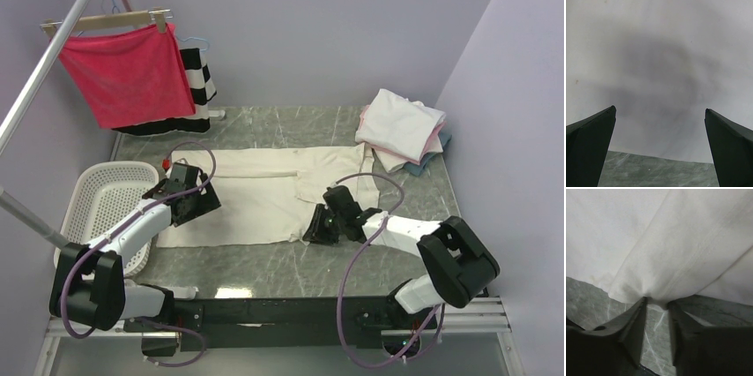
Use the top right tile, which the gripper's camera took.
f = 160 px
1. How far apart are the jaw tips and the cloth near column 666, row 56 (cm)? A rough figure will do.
The gap is 7 cm.
